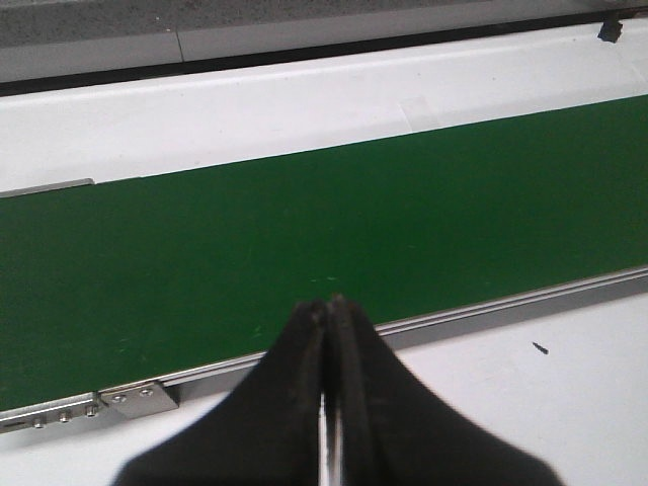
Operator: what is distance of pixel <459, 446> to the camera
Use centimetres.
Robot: 6.5 cm
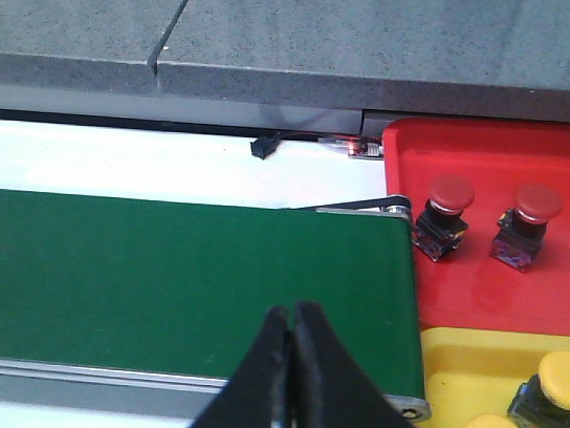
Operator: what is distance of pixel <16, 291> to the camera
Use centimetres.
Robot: 37.5 cm
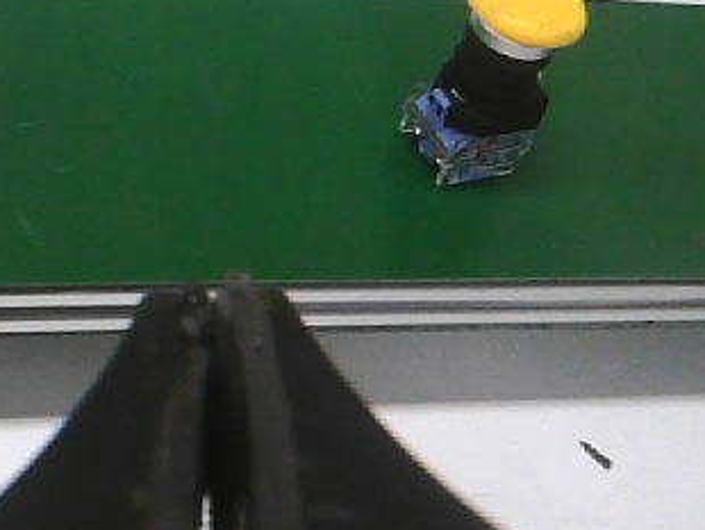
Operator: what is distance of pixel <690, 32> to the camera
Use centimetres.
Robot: 48.9 cm
